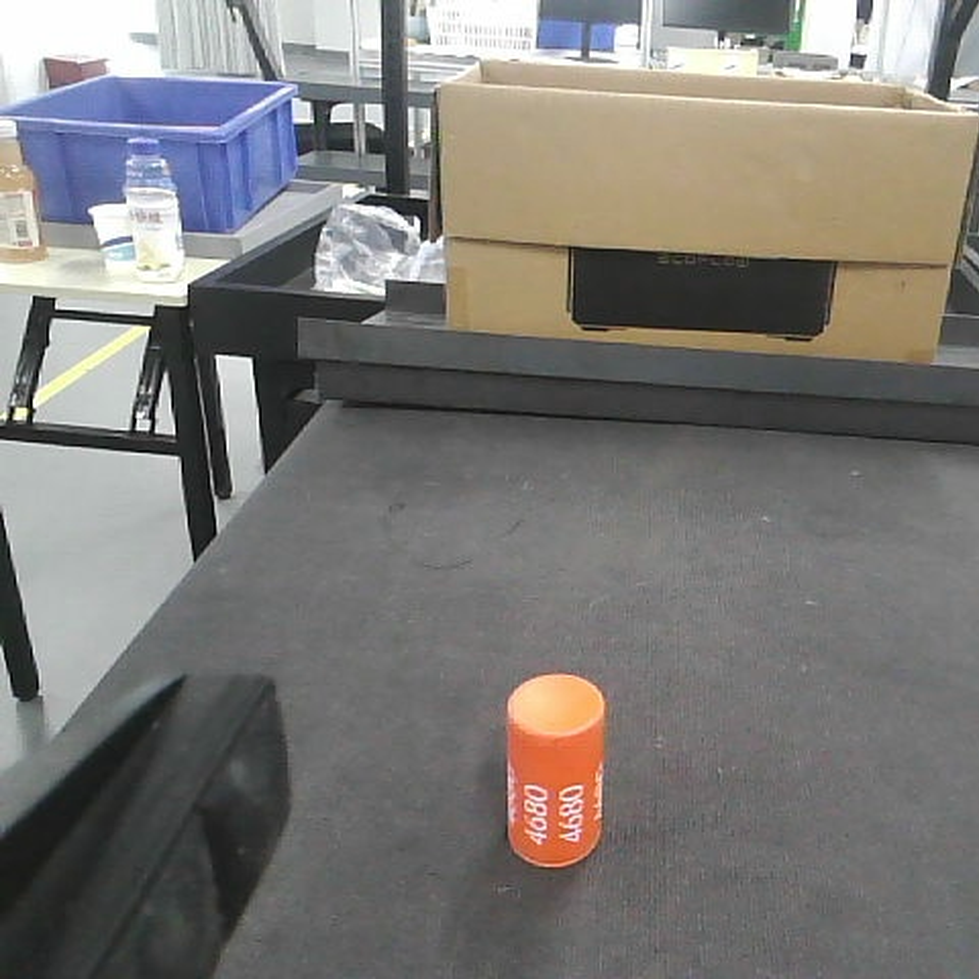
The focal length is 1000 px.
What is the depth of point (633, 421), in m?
0.96
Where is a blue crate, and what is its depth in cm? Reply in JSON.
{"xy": [229, 172], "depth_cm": 145.4}
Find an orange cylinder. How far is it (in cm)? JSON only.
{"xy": [555, 771], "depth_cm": 43.7}
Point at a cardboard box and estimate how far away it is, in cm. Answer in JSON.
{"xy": [704, 204], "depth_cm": 89.4}
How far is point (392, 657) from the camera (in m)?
0.61
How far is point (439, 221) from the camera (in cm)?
98.1
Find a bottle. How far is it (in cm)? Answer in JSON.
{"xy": [149, 204], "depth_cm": 130.6}
